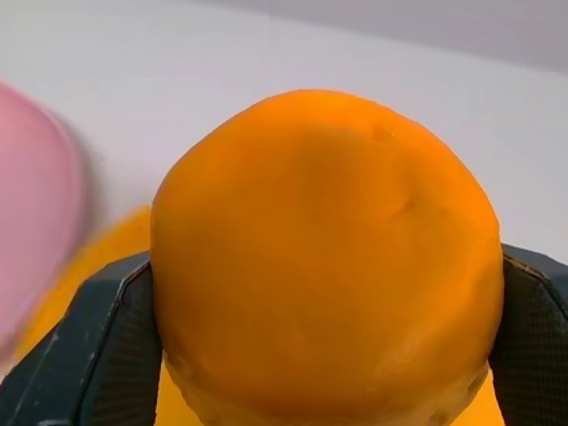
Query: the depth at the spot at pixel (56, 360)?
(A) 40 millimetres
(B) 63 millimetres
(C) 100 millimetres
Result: B
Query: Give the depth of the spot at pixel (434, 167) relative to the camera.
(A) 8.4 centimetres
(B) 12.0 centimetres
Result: A
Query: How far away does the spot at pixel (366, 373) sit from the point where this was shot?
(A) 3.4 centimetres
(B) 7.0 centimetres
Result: B
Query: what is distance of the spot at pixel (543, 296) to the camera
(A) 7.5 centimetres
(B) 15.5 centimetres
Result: A
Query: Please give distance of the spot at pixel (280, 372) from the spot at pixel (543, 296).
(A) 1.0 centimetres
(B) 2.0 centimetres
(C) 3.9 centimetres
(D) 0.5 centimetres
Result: C
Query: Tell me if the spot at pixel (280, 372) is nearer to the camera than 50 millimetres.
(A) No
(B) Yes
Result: A
